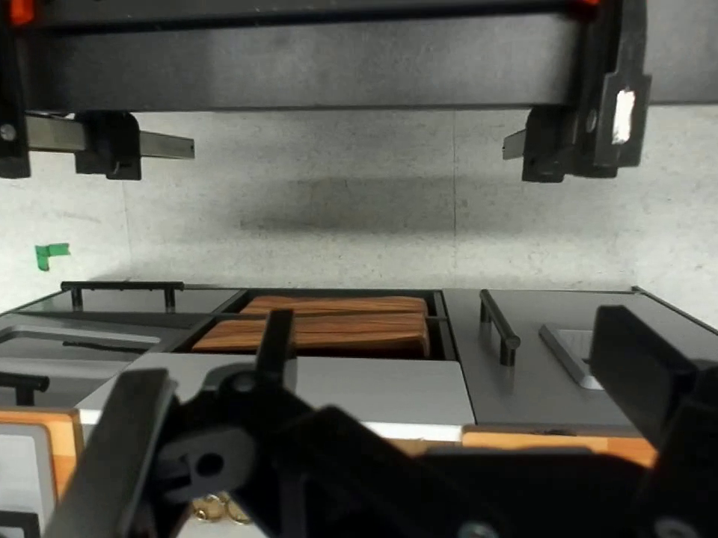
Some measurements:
**What depth would a depth sensor at the camera report for the floor at x=333, y=217? (in millimeters) Tell me briefly.**
1017 mm, roughly.

**Tell me by how much the point at x=56, y=229 is farther from the camera than the point at x=410, y=410. (in millimeters) Tell me briefly.**
Around 601 mm deeper.

**How far is the point at x=495, y=295 located from the floor at x=333, y=217? (in millimeters) Tell me briefly.**
Looks like 322 mm.

**camera to the point at x=283, y=294 distance pls
(in millimeters) Tell me briefly.**
I'd estimate 1000 mm.

**How far off is the point at x=495, y=295 from whoever took this picture? (in millimeters) Tell me briefly.**
About 942 mm.

